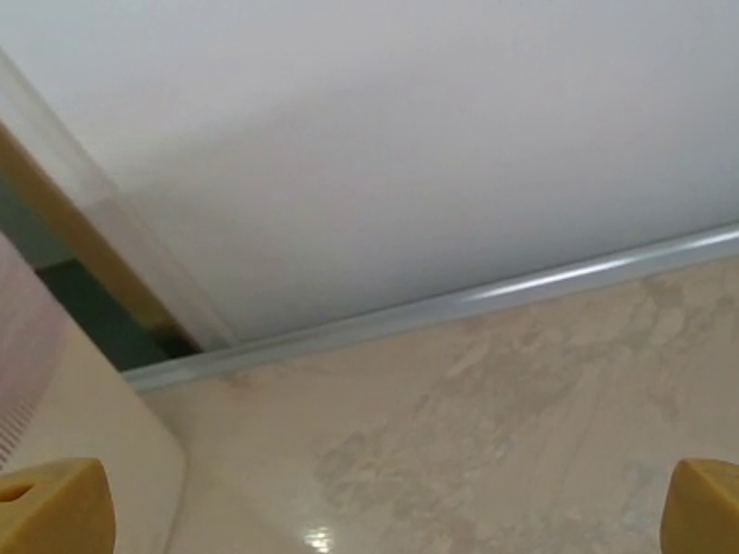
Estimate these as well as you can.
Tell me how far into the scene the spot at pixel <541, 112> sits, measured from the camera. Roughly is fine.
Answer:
26 inches.
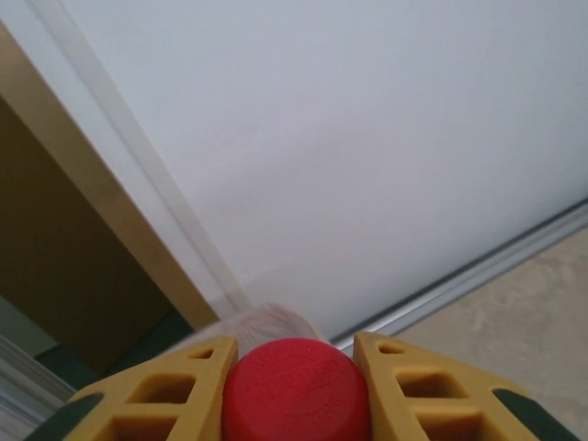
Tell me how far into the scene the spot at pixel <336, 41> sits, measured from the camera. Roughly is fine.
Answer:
19 inches.
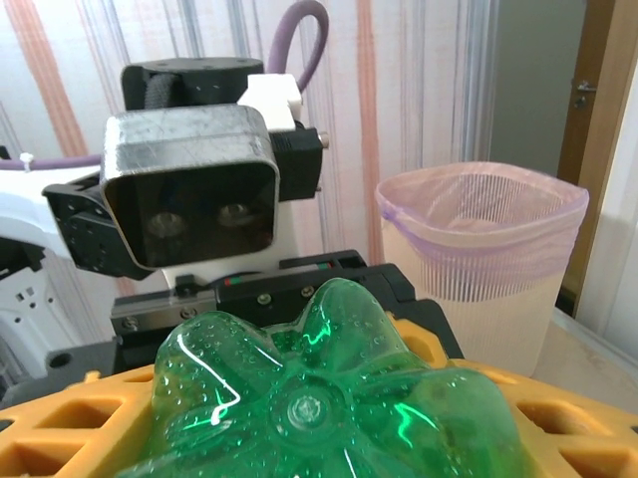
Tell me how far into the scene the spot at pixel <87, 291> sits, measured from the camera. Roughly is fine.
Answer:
29 inches.
